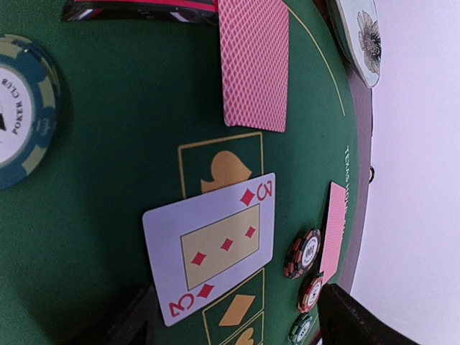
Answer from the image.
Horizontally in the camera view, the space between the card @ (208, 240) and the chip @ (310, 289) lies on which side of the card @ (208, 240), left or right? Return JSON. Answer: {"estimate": "right"}
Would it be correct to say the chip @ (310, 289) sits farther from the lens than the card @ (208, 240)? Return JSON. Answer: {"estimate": "yes"}
